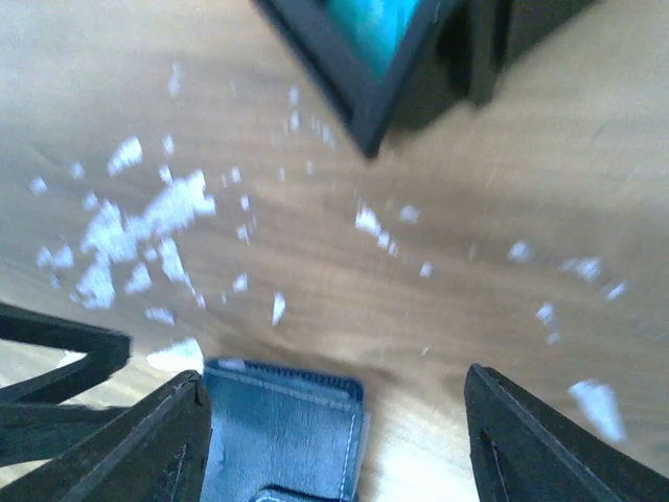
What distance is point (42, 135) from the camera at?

The depth is 28.0 centimetres.

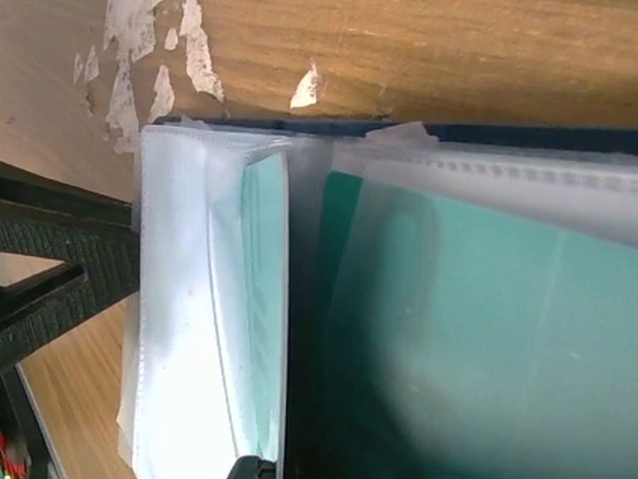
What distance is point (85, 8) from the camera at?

The depth is 21.0 centimetres.

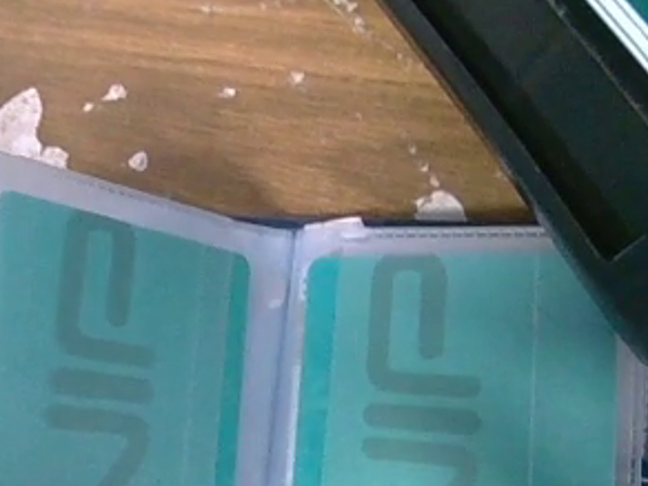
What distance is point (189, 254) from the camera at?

The depth is 15.3 centimetres.

